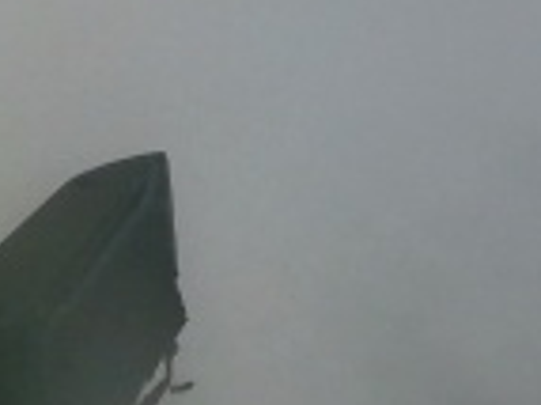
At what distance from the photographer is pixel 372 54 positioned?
0.727 feet

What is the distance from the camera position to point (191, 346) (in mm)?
173

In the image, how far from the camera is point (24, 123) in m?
0.222

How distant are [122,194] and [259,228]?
10.1cm

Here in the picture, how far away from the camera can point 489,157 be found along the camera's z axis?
19.4 cm

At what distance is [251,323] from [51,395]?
0.342 ft

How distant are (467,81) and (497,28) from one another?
24 mm

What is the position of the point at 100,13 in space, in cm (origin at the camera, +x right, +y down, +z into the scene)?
(-4.9, -5.6, 24.8)

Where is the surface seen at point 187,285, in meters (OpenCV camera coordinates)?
(-0.017, 0.018, 0.183)

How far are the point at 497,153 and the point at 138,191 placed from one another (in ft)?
0.408

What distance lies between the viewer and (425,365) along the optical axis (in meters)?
0.163

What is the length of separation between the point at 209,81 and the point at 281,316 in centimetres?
7.6

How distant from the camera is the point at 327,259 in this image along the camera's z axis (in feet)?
0.597

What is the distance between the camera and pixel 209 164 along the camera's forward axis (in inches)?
8.02

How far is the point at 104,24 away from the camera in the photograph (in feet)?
0.800

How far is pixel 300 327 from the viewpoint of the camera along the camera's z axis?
0.565ft

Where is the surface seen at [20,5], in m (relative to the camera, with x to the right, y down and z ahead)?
(-0.073, -0.059, 0.254)

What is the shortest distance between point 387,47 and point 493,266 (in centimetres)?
7.6
